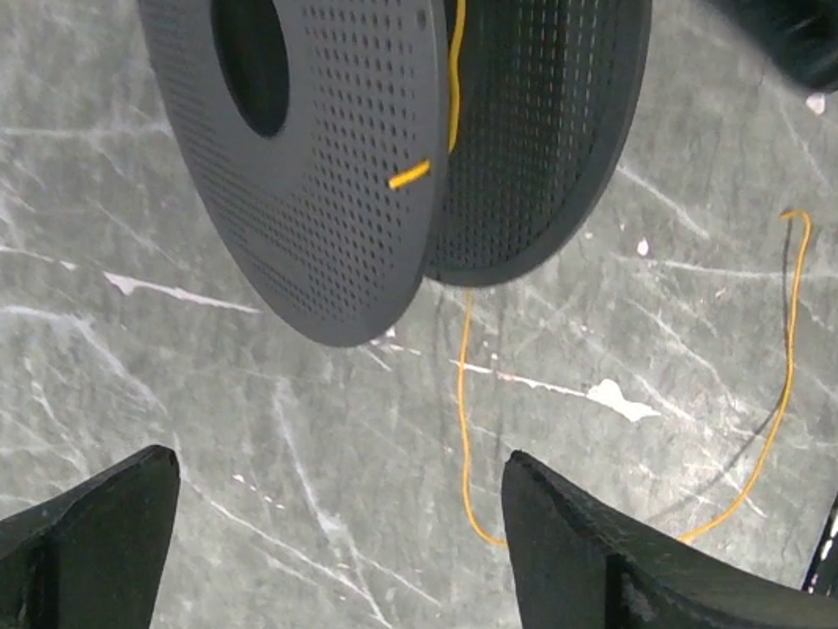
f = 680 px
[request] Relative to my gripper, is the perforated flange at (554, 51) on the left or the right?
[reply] Right.
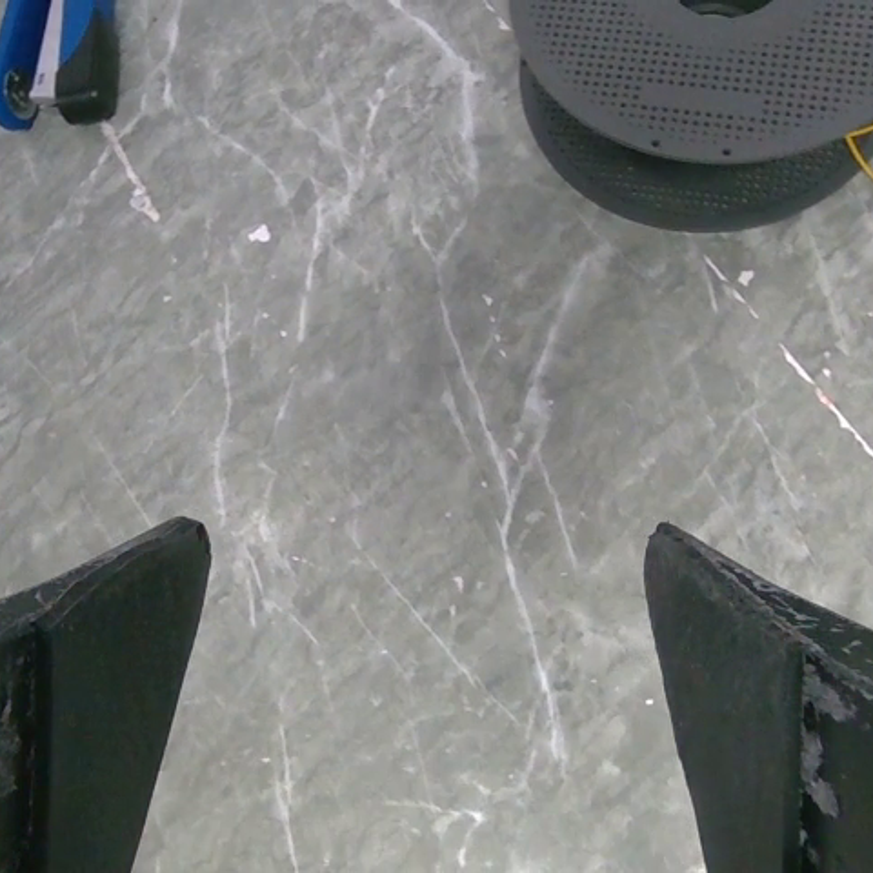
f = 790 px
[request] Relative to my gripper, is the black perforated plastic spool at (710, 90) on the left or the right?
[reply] Right.
